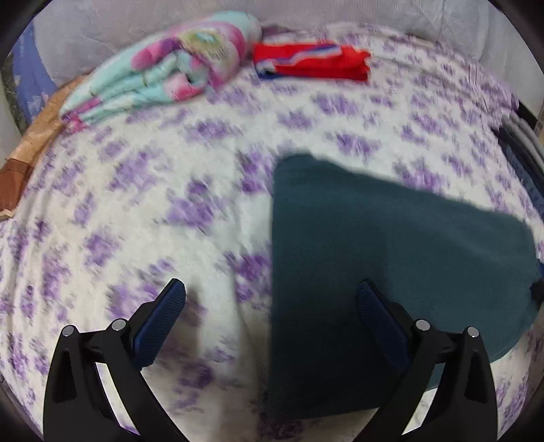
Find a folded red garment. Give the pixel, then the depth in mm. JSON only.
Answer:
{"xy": [313, 63], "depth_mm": 316}

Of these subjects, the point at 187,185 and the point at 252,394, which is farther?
the point at 187,185

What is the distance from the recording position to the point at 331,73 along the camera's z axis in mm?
315

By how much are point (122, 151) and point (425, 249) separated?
33.5 cm

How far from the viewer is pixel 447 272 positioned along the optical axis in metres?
0.104

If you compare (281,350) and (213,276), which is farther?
(213,276)

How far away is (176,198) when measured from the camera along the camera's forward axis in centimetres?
15.8

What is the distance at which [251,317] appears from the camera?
120mm

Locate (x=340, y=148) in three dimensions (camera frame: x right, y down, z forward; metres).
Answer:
(0.073, -0.079, 0.199)

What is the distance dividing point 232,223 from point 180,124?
0.160 metres

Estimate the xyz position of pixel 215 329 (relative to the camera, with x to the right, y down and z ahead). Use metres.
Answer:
(-0.033, 0.063, 0.109)

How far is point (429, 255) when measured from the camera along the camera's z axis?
4.41 inches

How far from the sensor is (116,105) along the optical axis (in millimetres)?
262

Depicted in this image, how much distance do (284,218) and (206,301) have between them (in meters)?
0.073

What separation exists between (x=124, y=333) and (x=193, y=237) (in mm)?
88

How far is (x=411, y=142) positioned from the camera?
0.206m

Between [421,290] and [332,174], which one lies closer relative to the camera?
[421,290]

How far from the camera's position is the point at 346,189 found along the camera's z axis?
0.452ft
